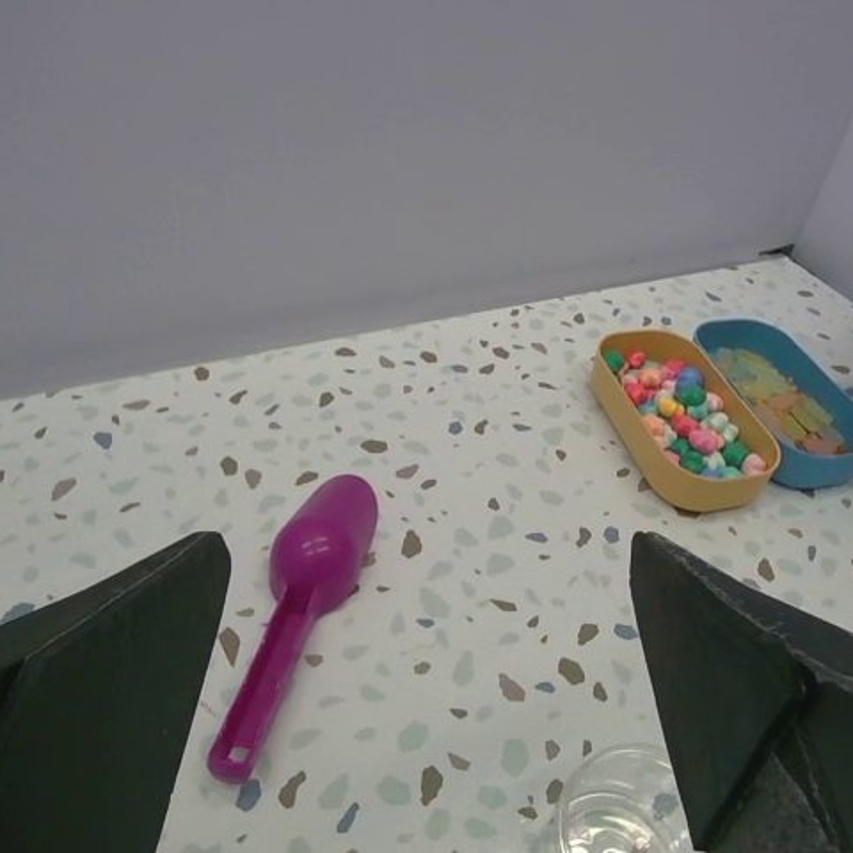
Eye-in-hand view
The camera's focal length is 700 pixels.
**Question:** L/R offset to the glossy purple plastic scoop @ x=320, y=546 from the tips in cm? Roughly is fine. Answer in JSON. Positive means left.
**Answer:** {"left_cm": 8}

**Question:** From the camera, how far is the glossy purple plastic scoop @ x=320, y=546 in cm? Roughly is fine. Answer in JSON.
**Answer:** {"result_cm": 43}

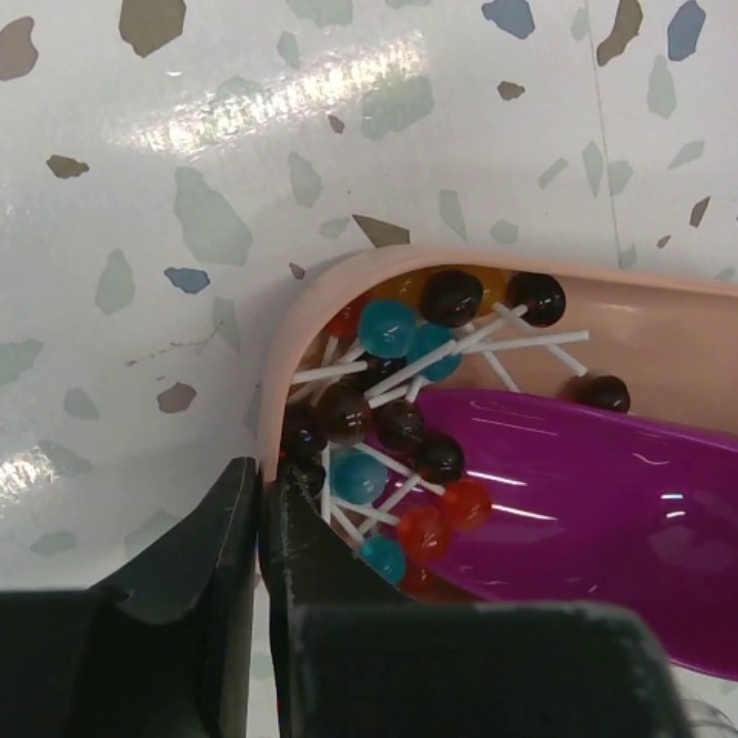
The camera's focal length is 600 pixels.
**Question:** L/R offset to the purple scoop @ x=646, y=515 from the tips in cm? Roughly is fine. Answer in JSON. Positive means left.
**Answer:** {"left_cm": -10}

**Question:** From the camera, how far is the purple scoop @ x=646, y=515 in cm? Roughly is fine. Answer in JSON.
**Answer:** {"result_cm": 16}

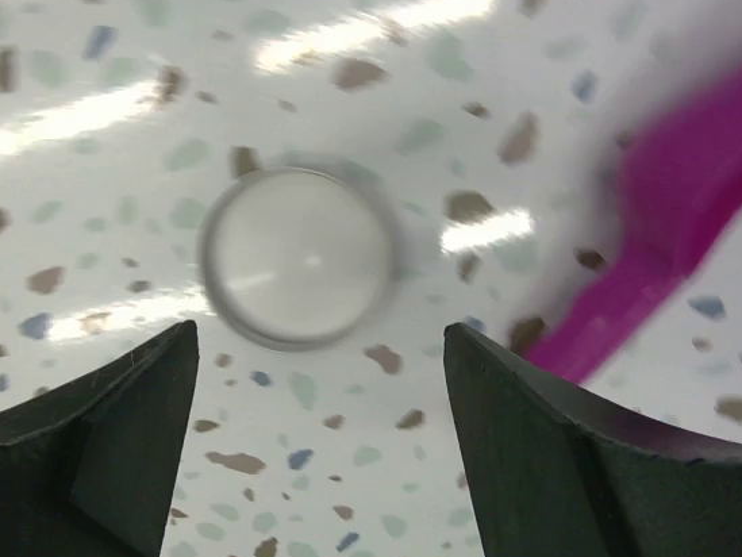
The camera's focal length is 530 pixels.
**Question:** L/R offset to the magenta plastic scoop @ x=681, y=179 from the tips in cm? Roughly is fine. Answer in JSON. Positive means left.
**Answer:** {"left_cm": -13}

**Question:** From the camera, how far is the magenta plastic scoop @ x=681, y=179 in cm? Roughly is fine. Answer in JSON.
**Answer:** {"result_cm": 19}

